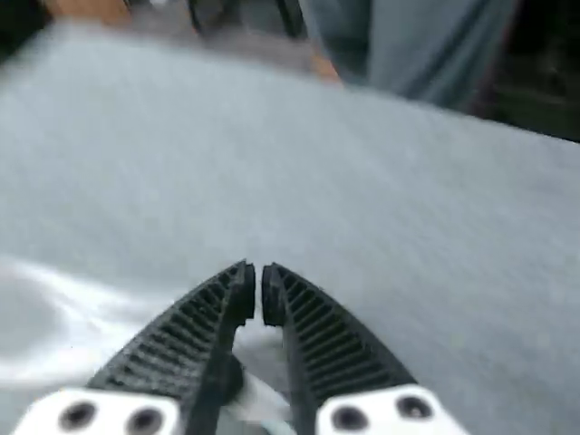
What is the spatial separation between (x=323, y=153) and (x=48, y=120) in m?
0.324

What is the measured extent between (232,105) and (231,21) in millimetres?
1485

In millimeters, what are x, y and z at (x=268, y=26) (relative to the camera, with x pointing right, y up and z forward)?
(-67, 779, 1708)

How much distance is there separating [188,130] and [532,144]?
0.344 metres

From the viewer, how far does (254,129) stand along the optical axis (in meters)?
0.439

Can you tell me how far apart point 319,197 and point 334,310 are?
0.922 ft

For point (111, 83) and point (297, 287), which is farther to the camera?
point (111, 83)

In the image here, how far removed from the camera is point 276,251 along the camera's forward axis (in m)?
0.361

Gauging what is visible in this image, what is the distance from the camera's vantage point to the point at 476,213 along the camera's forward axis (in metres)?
0.360

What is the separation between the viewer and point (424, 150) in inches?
15.78

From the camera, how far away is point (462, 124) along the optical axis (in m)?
0.412

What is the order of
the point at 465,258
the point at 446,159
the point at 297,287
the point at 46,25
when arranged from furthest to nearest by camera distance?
the point at 46,25 → the point at 446,159 → the point at 465,258 → the point at 297,287

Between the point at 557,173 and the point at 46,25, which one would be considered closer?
the point at 557,173

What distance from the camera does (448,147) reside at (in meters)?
0.400

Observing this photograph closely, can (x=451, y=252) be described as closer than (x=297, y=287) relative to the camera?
No

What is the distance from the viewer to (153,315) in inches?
13.39

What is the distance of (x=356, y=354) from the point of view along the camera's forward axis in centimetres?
9.3

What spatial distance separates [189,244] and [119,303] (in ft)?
0.250

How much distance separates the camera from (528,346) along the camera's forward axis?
0.985ft

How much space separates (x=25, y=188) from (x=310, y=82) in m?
0.324

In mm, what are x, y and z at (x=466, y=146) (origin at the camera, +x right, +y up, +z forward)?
(175, 66, 399)

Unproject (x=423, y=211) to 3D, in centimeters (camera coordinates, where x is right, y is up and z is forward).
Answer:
(12.4, 0.3, 36.7)

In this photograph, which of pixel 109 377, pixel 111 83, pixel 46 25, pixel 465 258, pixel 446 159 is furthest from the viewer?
pixel 46 25
